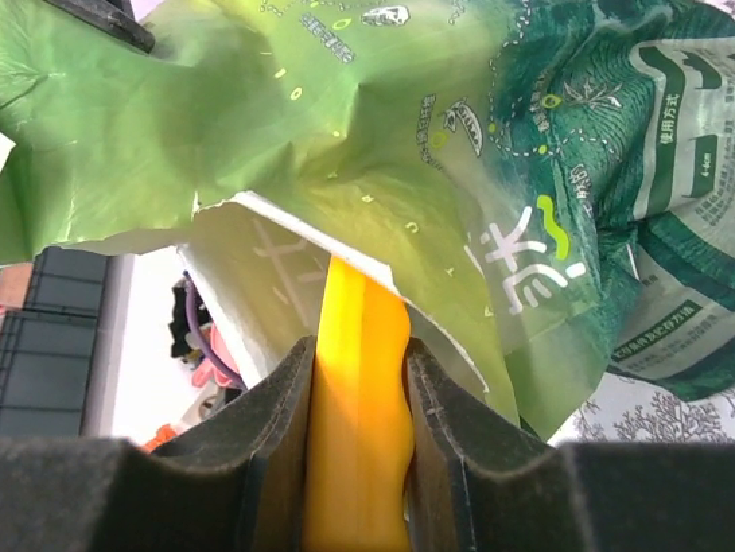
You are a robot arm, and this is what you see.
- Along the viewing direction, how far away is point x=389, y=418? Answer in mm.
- ~106mm
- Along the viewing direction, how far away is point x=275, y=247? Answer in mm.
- ~155mm
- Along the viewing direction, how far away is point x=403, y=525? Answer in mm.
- ~93mm
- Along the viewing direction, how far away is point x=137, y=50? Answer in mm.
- ~138mm
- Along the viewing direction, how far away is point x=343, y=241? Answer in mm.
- ~130mm
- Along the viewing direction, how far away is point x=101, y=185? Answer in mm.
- ~126mm
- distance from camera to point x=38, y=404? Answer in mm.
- ~1989mm
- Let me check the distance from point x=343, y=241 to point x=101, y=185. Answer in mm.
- ~59mm
